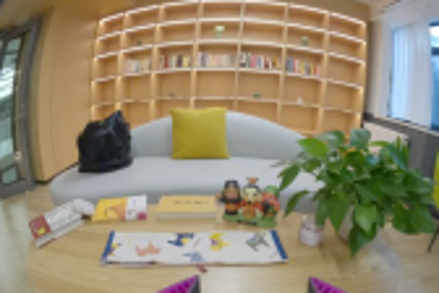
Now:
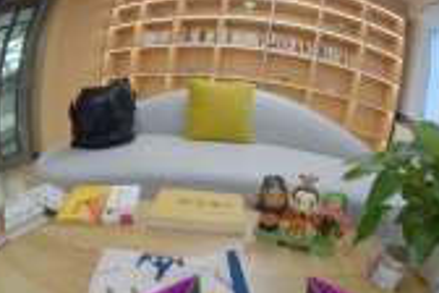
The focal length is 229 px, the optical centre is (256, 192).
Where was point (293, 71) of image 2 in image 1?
[264, 87]
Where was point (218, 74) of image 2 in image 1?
[196, 96]
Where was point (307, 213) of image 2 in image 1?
[252, 201]
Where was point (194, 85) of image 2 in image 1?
[176, 113]
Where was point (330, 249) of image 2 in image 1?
[271, 223]
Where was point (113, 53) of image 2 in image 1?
[99, 82]
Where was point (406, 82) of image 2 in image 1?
[371, 83]
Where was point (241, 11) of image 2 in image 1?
[213, 35]
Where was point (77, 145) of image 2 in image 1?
[85, 170]
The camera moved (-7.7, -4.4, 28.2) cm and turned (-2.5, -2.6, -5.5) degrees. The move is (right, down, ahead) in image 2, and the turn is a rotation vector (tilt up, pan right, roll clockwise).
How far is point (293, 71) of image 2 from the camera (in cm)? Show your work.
In image 1: (264, 87)
Lens distortion: too large to triangulate
Depth by eye ≈ 246.6 cm
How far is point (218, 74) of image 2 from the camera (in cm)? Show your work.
In image 1: (196, 96)
Lens distortion: too large to triangulate
Depth by eye ≈ 238.1 cm
